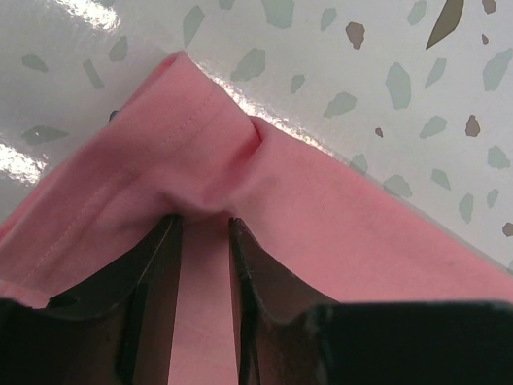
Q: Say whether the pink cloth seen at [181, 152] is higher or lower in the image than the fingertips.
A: higher
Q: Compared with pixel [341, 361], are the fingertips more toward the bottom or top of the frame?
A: top
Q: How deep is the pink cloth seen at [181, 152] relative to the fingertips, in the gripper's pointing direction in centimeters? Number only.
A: 2.0
